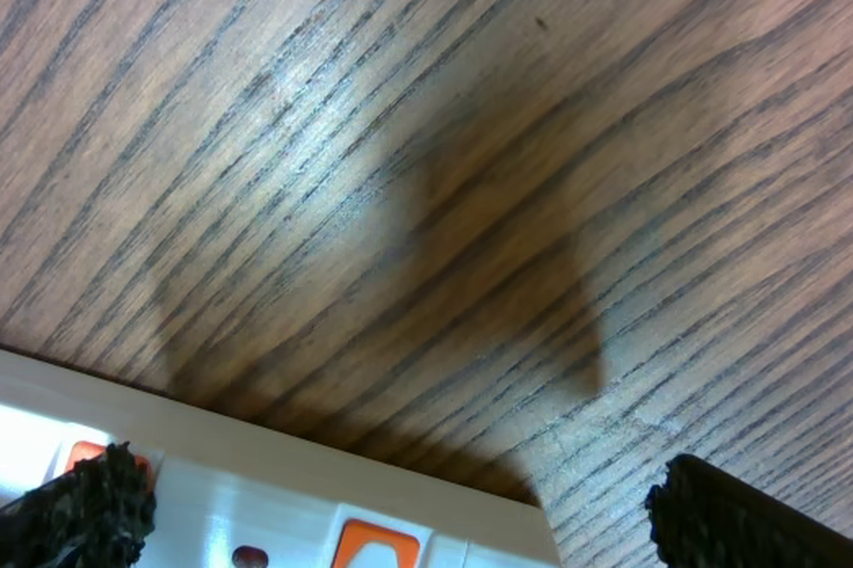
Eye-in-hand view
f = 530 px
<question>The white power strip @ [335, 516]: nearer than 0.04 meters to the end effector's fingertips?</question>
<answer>yes</answer>
